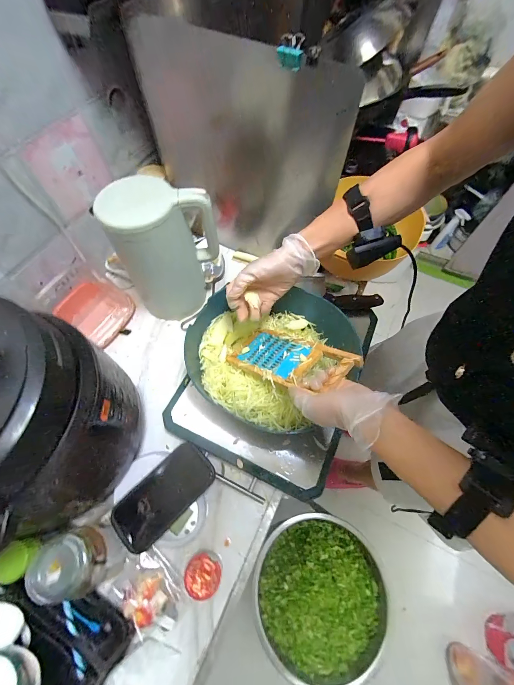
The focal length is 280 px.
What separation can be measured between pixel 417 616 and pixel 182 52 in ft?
5.54

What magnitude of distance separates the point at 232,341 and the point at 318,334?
0.17m

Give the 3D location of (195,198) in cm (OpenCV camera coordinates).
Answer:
(-10.1, -23.6, 45.4)

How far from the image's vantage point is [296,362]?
0.43m

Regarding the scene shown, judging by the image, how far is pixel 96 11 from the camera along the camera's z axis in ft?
1.33

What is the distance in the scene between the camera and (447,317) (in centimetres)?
35.6

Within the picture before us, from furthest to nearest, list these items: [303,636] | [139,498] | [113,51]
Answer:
[303,636] → [113,51] → [139,498]

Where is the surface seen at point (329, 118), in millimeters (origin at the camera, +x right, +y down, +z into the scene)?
(163, -502, 620)

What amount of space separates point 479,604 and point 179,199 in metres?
1.63

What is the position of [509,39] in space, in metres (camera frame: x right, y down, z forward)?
(0.956, -1.146, 1.046)

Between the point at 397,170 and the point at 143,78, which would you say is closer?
the point at 397,170

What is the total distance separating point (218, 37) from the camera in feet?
1.26

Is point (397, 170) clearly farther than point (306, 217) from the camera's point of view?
No

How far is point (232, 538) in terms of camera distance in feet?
1.47

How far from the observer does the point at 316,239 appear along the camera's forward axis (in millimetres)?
409

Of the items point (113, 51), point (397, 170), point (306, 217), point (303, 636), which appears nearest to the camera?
point (397, 170)

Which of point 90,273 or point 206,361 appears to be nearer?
point 206,361

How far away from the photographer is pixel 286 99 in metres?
0.54

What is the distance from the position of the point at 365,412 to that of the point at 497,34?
1615 millimetres

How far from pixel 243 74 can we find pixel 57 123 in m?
0.34

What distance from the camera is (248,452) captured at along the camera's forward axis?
1.610ft

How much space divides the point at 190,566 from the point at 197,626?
0.09m

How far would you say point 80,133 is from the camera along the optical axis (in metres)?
0.54
